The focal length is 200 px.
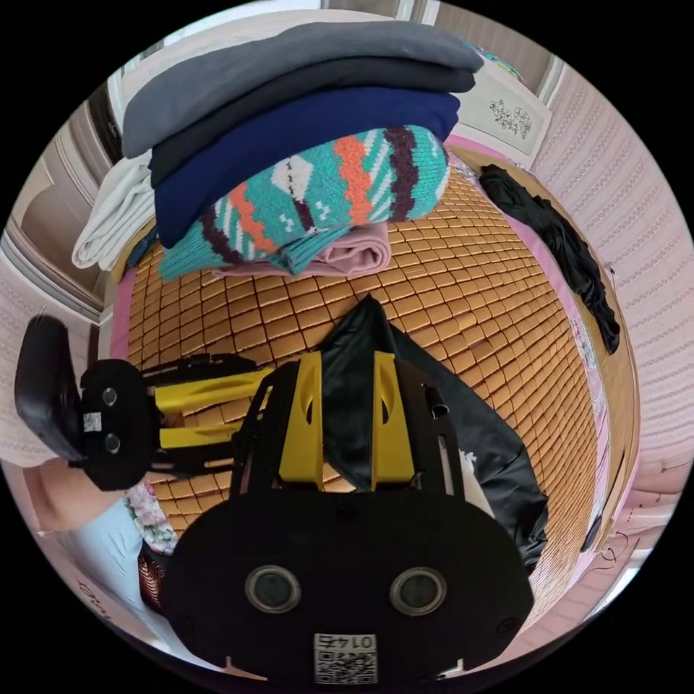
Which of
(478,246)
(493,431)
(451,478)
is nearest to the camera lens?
(451,478)

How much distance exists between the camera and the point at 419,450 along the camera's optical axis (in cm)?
6.4

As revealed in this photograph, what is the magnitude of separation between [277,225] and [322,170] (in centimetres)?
6.3

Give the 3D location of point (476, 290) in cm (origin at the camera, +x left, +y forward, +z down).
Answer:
(-22.0, 29.7, -10.7)

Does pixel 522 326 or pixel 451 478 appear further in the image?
pixel 522 326

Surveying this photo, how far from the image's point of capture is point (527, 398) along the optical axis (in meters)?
0.256

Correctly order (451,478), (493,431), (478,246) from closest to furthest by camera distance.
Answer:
1. (451,478)
2. (493,431)
3. (478,246)

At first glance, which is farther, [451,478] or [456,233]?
[456,233]

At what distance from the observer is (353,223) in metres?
0.184

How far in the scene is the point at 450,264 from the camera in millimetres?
305

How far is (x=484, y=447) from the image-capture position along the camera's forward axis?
226 mm

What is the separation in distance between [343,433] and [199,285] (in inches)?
11.88

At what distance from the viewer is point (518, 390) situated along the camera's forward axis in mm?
258

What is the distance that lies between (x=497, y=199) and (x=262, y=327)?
70.5 centimetres

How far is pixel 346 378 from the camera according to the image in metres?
0.238

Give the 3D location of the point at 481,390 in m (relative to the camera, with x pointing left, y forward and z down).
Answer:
(-0.190, 0.250, 0.053)

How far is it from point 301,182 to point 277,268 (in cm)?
13.9

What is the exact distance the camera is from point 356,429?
0.222m

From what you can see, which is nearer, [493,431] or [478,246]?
[493,431]

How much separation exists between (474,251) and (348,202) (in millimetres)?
309

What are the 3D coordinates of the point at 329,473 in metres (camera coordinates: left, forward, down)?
(0.022, 0.211, 0.140)

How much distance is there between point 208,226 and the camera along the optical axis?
141mm
